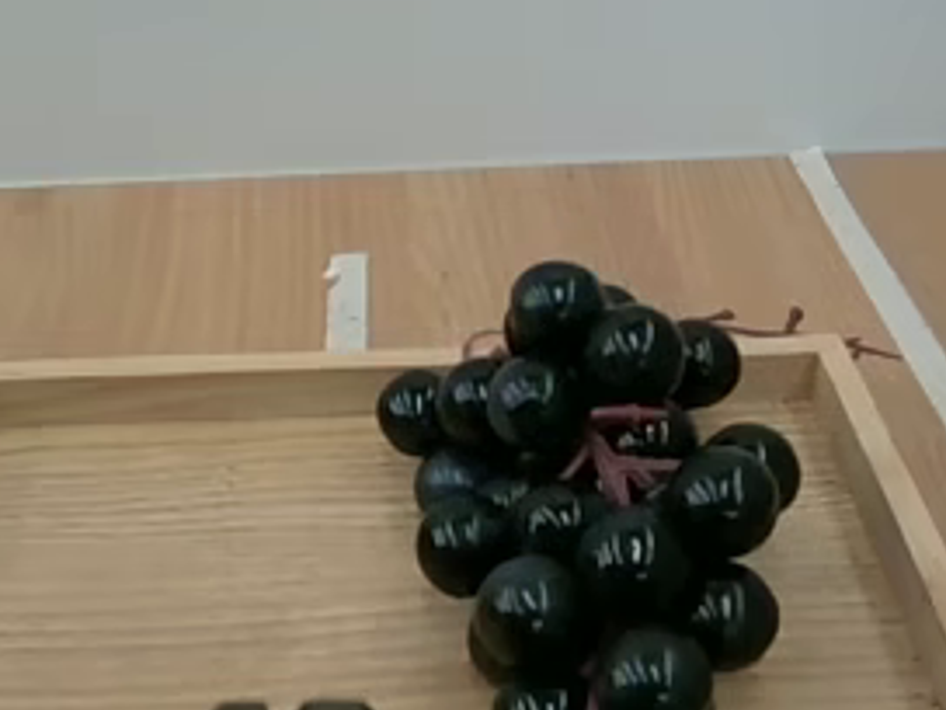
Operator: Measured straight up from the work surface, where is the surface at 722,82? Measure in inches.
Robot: about 1 inch
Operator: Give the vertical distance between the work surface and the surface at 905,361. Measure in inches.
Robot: about 0 inches
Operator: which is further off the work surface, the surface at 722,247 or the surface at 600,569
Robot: the surface at 600,569
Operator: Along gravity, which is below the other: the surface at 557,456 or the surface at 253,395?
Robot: the surface at 253,395
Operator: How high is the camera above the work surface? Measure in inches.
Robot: about 9 inches
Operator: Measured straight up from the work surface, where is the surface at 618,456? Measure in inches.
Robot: about 2 inches
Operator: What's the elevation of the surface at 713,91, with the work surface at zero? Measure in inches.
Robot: about 1 inch
